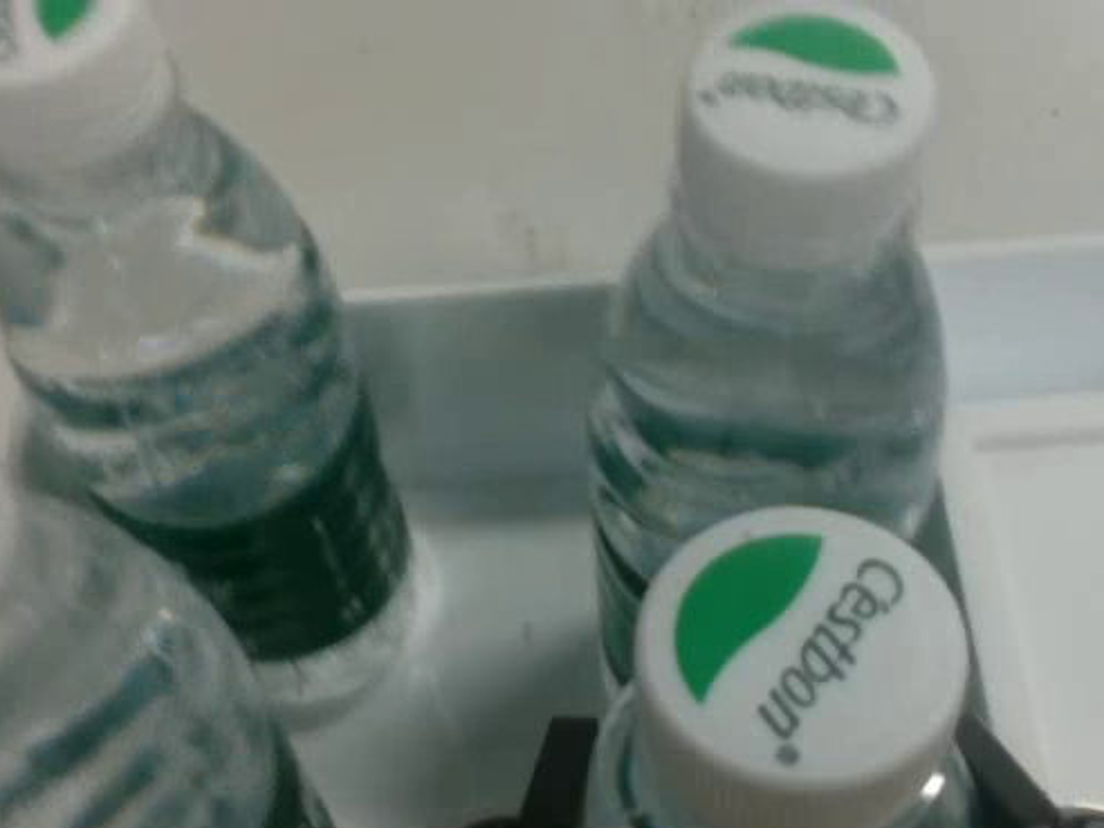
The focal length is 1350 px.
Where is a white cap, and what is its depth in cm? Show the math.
Pixel: (799, 645)
Edges: (636, 652), (955, 725)
Size in pixels = √((955 - 636)² + (725 - 652)²) = 327 px
Actual size ≈ 3.1 cm
Depth = focal length · actual size / size in pixels = 1350 · 3.1 / 327 = 12.8 cm
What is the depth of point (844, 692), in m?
0.132
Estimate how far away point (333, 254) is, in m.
0.414
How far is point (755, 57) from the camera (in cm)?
17.2
